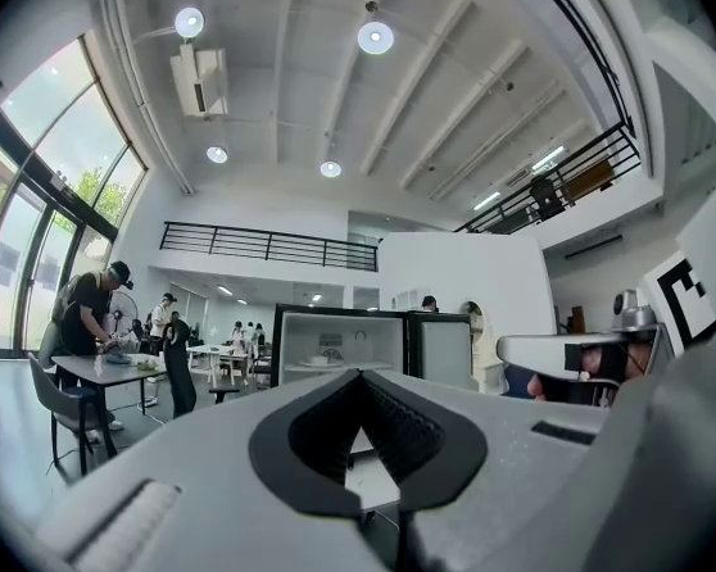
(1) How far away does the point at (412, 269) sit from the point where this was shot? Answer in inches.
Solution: roughly 144.8 in
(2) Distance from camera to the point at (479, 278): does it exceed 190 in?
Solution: no
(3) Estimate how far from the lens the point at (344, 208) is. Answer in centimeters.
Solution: roughly 538.3 cm
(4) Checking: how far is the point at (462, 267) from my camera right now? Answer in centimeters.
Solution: roughly 258.0 cm
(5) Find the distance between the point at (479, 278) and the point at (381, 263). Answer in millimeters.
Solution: roughly 2897 mm
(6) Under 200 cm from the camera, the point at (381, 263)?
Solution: no
